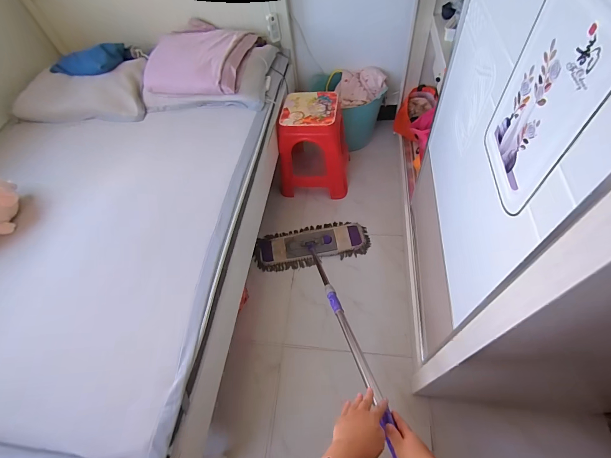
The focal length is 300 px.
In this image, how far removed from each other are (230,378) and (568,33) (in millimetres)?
1430

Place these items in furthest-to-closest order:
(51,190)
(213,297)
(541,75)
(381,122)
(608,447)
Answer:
(381,122) → (51,190) → (608,447) → (213,297) → (541,75)

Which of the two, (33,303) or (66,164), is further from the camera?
(66,164)

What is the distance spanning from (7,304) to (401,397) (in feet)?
4.94

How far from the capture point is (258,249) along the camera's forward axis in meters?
1.62

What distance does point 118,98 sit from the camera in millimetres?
1633

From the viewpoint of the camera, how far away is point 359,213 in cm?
170.1

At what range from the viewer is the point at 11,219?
1.26 meters

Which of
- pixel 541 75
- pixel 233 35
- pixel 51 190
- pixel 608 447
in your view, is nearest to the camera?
pixel 541 75

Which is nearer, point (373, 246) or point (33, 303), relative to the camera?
point (33, 303)

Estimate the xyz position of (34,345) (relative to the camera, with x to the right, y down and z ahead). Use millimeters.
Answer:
(-963, 414, 1059)

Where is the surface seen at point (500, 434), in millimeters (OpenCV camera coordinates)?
(732, 771, 1142)

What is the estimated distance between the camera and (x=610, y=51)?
1.148 feet

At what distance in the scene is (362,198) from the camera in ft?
5.73

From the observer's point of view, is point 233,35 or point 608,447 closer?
point 608,447

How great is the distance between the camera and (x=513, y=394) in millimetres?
1165

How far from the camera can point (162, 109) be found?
64.19 inches

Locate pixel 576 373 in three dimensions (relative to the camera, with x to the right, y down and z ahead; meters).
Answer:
(0.989, 0.530, 1.117)

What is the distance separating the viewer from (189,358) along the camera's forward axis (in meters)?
0.84

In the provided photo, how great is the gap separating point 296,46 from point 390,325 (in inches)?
64.80

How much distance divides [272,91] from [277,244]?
0.81 metres

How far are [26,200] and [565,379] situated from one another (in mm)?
2307

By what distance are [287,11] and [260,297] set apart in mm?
1530
